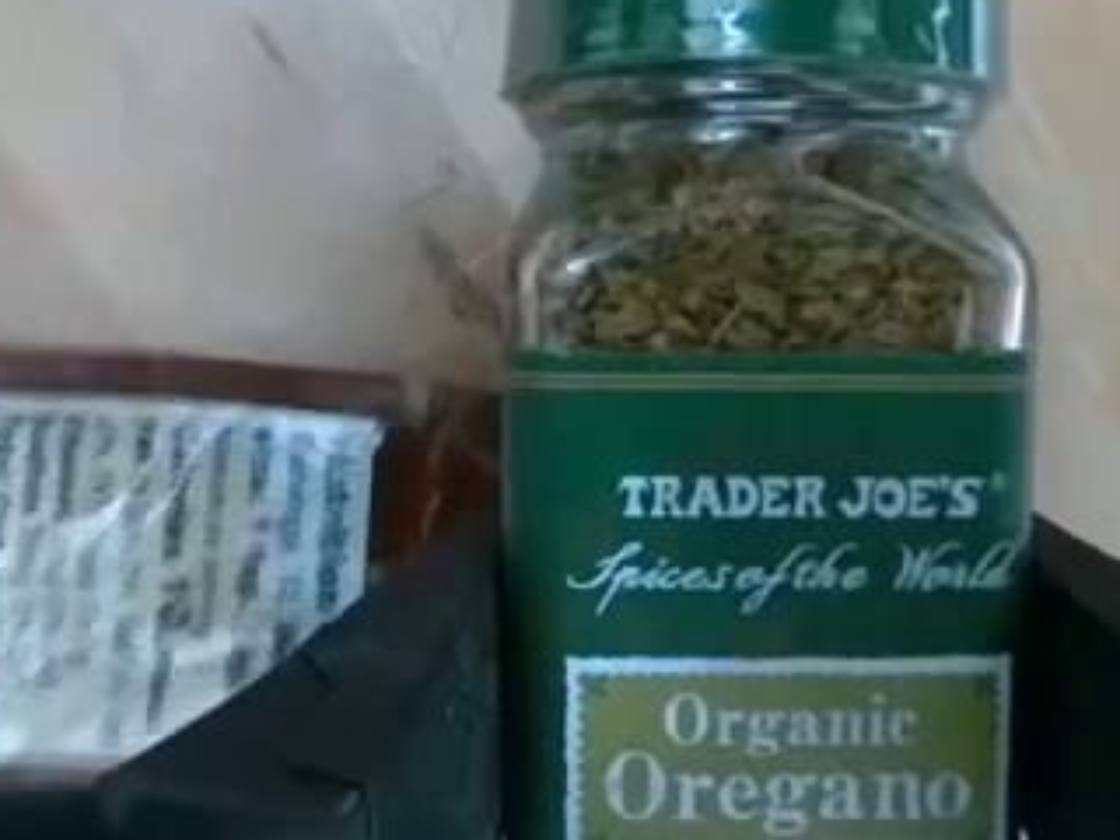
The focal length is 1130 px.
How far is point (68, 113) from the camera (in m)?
0.124
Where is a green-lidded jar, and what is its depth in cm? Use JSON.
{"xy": [764, 428], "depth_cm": 8.3}
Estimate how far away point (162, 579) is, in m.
0.123
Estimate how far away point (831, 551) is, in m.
0.083
